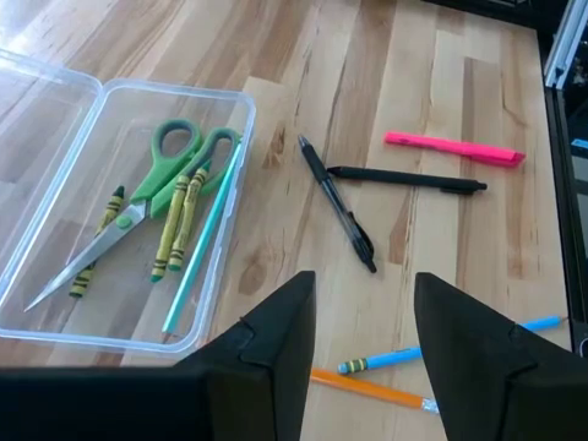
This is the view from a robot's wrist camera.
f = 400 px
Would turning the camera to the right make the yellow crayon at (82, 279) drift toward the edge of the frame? Yes.
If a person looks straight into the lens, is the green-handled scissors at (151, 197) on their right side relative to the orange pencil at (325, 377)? Yes.
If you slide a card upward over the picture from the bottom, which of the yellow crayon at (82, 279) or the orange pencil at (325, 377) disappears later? The yellow crayon.
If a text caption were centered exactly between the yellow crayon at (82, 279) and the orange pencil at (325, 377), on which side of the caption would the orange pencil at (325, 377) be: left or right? Right.
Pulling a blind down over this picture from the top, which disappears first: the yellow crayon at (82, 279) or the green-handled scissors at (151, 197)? The green-handled scissors.
